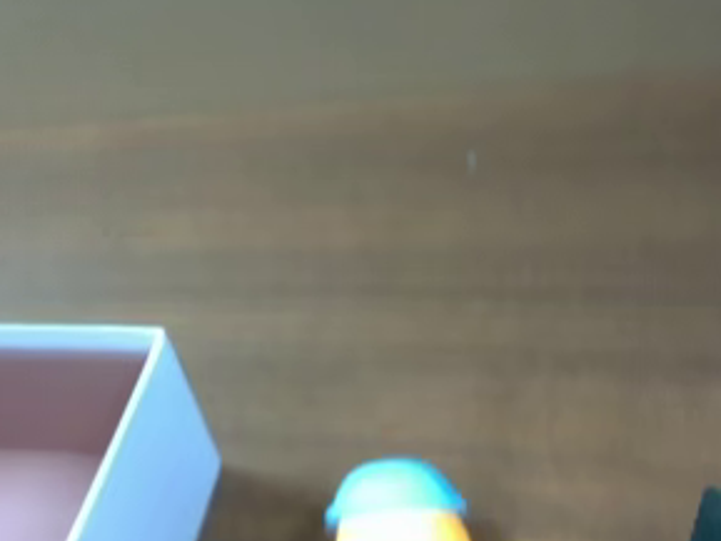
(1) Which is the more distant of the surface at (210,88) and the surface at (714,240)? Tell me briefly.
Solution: the surface at (210,88)
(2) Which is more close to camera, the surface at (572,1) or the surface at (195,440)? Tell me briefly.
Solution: Should be the surface at (195,440).
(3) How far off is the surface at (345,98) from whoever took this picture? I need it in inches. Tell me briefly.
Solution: Close to 25.2 inches.
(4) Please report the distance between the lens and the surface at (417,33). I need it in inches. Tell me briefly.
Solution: That's 23.4 inches.
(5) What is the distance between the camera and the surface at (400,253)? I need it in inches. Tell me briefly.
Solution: The camera is 19.3 inches from the surface at (400,253).
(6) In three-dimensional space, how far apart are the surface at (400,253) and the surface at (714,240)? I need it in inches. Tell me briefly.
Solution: Straight line: 6.8 inches.
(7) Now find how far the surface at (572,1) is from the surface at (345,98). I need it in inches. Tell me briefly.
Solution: Around 7.2 inches.
